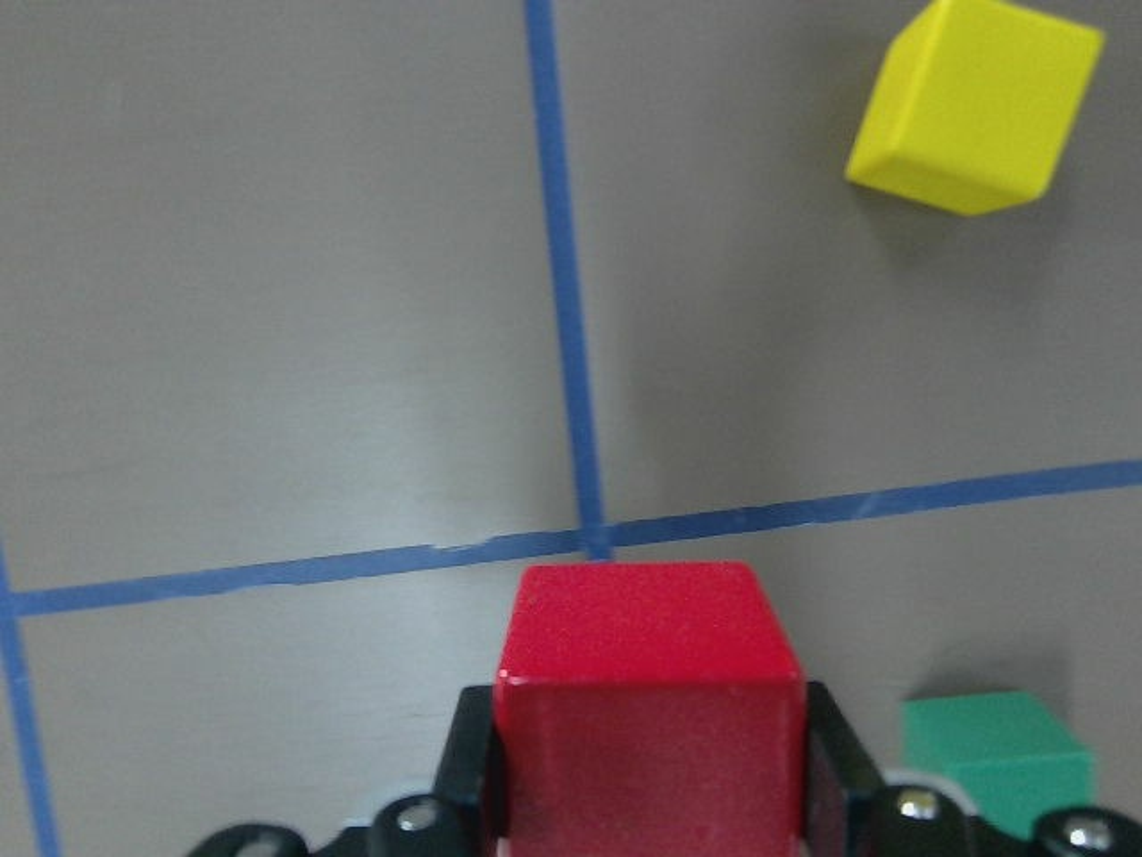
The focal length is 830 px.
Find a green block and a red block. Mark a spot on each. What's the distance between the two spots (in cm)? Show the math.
Green block: at (1001, 745), depth ≈ 28.2 cm
Red block: at (652, 682), depth ≈ 13.1 cm
Gap across the image ≈ 14.9 cm
Depth gap = 28.2 - 13.1 = 15.1 cm
Straight-line distance = √(gap across the image² + depth gap²) = √(14.9² + 15.1²) = 21.2 cm
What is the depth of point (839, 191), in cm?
28.4
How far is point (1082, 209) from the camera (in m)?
0.288
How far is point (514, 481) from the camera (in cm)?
30.7
